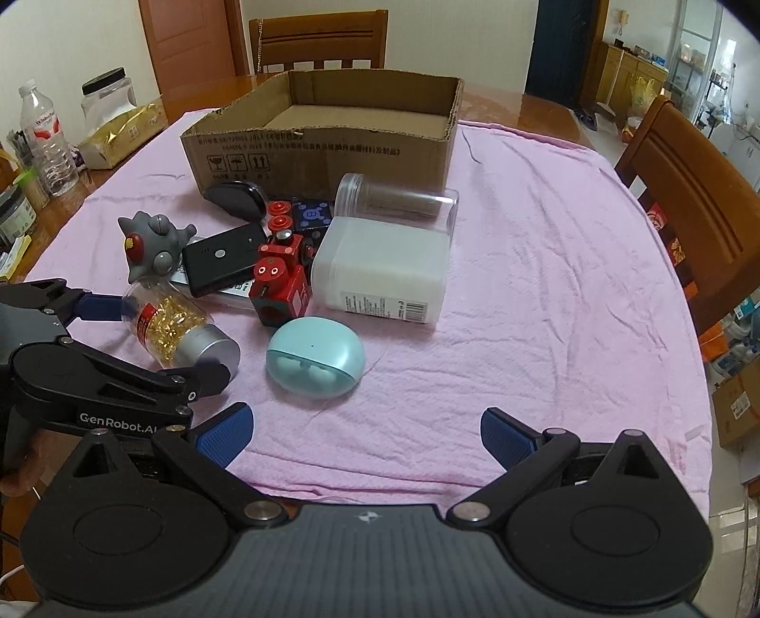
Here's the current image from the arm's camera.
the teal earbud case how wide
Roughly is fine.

6 cm

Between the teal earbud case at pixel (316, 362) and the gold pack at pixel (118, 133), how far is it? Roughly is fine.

52 cm

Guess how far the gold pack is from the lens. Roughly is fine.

39 cm

